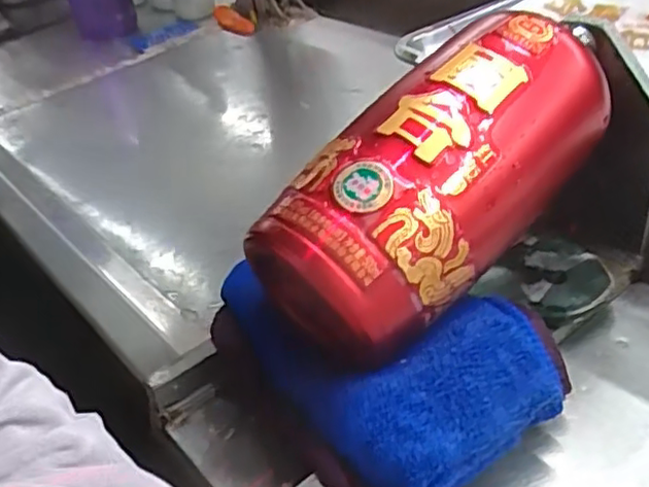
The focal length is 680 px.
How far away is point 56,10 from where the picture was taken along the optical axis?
3.178ft

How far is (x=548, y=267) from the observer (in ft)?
1.18

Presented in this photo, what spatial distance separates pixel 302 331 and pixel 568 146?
0.14 meters

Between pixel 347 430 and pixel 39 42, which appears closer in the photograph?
pixel 347 430

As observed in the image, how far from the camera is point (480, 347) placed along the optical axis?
0.27 metres

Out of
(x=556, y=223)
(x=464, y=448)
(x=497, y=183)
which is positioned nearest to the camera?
(x=464, y=448)

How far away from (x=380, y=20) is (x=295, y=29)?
0.12 meters

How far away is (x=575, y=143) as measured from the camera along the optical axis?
0.988 feet

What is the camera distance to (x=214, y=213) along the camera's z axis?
943 mm

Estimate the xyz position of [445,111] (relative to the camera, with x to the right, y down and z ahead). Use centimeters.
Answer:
(4.8, -5.2, 26.8)

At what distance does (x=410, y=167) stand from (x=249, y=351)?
116mm

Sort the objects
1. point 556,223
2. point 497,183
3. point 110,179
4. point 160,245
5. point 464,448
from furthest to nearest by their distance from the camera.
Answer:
1. point 160,245
2. point 110,179
3. point 556,223
4. point 497,183
5. point 464,448

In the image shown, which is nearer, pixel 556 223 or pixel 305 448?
pixel 305 448

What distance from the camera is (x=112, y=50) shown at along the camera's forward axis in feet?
2.70

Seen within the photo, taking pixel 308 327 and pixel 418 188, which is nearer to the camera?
pixel 418 188

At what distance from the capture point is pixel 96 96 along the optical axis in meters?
0.74

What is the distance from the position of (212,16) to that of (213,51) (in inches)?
3.97

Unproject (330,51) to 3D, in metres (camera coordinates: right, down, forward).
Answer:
(0.007, -0.222, 0.792)

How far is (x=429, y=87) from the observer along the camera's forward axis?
28.0cm

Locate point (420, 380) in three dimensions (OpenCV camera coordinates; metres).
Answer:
(0.036, 0.052, 0.258)

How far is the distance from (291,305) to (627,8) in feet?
1.38

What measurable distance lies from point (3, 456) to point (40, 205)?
1.135 ft

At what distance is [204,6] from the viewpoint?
0.83 m
